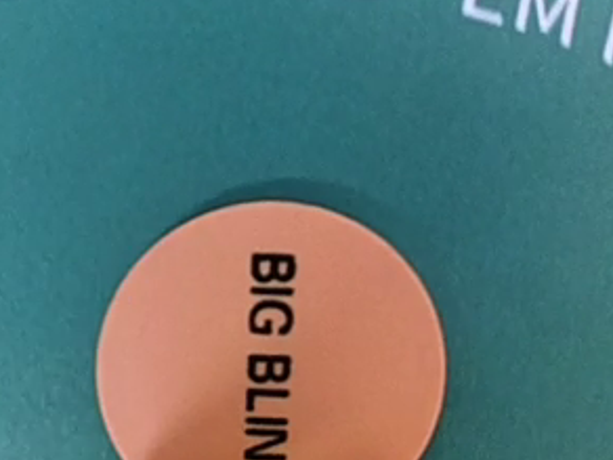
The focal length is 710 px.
Question: What is the distance between the camera and the spot at pixel [416, 343]?
Answer: 99 millimetres

Question: How far is the spot at pixel [416, 343] located from the spot at pixel [353, 190]?
Answer: 23 millimetres

Question: is the spot at pixel [441, 206] closer than 50 millimetres to the camera
Answer: nope

